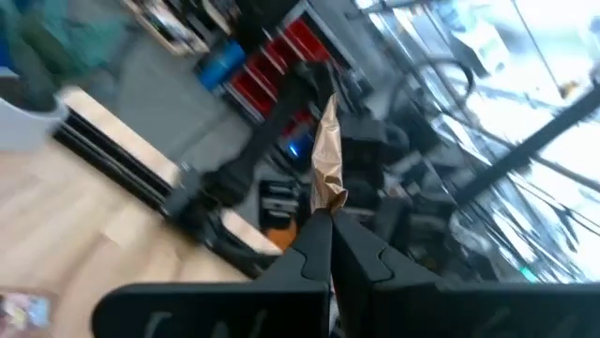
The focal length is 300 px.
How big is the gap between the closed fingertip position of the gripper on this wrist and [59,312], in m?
0.409

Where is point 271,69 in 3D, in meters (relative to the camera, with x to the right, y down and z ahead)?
(-0.420, -1.384, 4.084)

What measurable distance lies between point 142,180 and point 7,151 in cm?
19.9

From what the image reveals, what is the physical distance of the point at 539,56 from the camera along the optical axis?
10.346 ft

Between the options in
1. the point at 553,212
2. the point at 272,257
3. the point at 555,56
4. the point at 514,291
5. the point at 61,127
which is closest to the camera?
the point at 514,291

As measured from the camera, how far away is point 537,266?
11.719 ft

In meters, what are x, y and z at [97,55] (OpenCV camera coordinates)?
(-0.298, -0.168, 0.436)

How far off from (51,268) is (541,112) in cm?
435.1

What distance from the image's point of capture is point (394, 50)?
4026 mm

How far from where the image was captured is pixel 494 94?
383.1 centimetres

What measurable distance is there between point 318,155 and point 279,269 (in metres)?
0.061

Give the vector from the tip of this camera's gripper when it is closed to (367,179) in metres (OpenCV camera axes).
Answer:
(0.053, -0.011, 0.188)

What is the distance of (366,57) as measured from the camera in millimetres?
4105

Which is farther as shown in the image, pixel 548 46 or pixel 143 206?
pixel 548 46

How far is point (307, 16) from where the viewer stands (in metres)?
3.977

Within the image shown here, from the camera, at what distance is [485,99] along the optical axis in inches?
155.08

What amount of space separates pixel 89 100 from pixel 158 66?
3.273 m

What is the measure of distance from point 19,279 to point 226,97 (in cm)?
410.0

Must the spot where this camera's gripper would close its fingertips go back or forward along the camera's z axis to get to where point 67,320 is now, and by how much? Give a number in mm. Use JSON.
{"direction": "forward", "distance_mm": 243}

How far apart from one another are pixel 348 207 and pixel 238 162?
1.144ft

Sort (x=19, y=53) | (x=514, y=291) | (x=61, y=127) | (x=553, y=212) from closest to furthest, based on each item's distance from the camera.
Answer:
1. (x=514, y=291)
2. (x=19, y=53)
3. (x=61, y=127)
4. (x=553, y=212)

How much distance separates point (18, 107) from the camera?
0.418 m

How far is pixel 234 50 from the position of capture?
401.5 centimetres

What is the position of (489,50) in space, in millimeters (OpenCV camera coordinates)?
(2223, -1442, 3565)

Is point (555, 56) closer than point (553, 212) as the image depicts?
Yes

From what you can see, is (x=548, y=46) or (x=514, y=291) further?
(x=548, y=46)

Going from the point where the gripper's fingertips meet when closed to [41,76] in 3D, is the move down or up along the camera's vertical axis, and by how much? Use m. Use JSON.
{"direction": "up", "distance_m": 0.144}
